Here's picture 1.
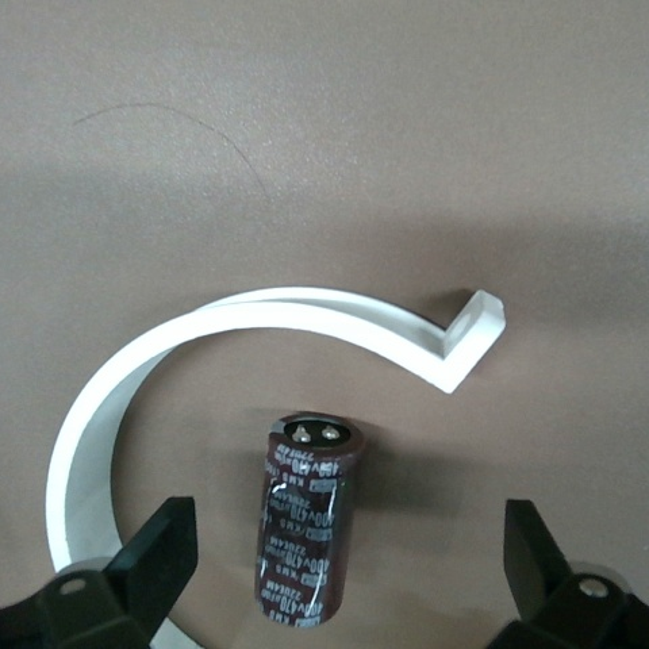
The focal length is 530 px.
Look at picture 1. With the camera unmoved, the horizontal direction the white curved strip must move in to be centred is left.
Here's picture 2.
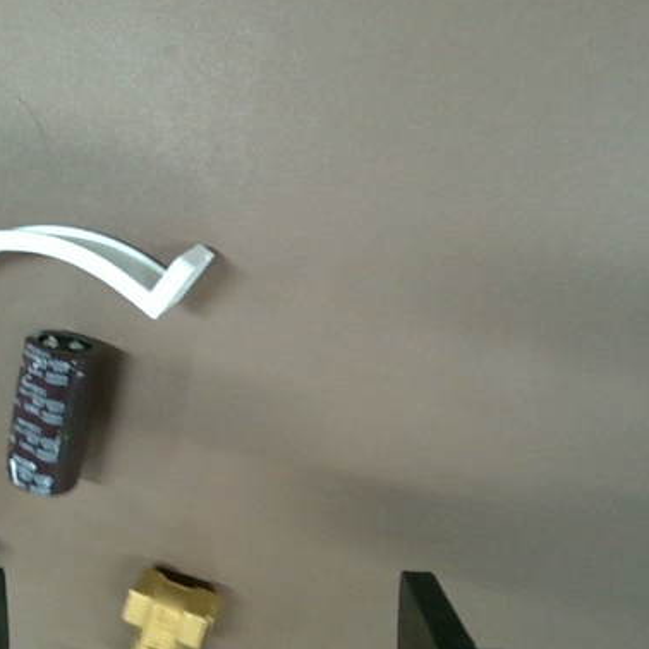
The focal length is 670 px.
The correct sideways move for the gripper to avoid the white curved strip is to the right.
